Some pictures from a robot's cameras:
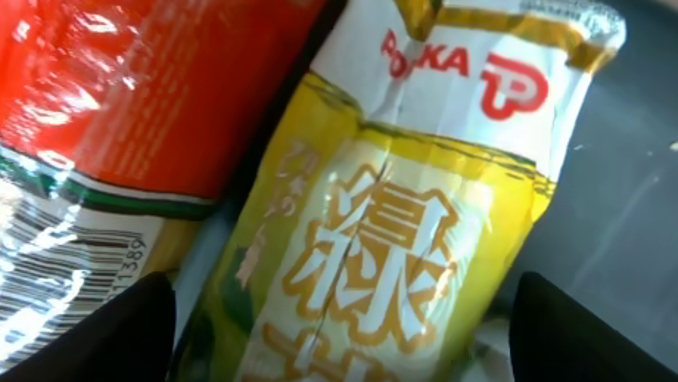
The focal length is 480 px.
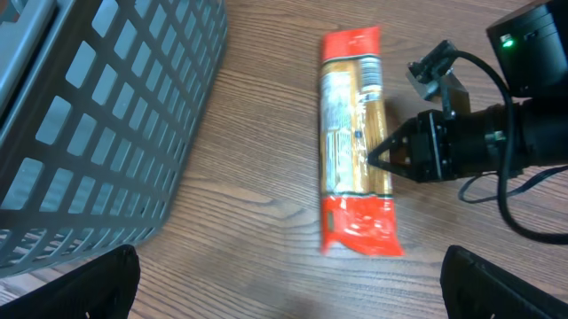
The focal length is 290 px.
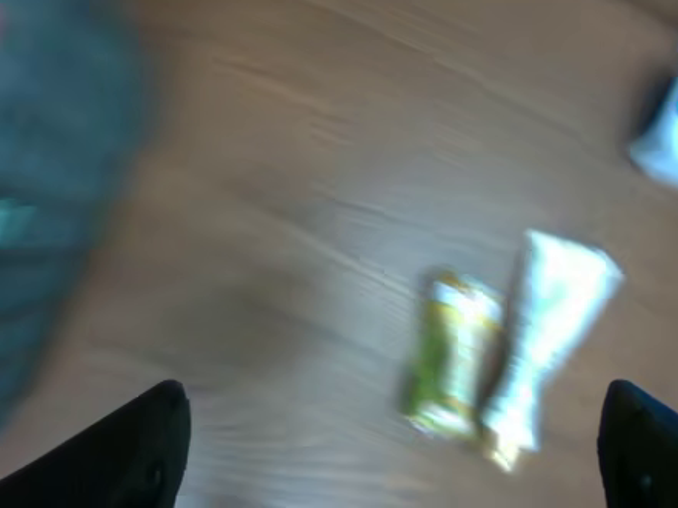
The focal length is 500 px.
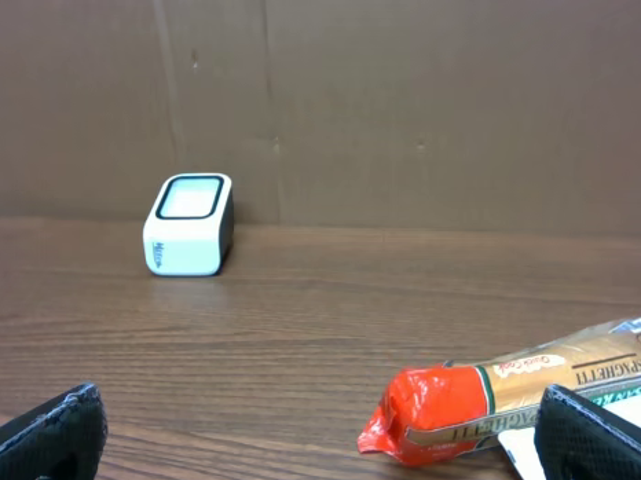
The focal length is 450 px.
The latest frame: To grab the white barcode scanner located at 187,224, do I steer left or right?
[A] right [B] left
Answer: [B]
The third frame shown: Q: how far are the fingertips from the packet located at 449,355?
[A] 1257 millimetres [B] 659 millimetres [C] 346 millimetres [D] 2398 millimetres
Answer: [C]
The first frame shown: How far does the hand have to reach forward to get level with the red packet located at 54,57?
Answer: 8 millimetres.
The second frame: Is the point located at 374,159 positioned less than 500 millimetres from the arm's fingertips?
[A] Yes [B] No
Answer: [A]
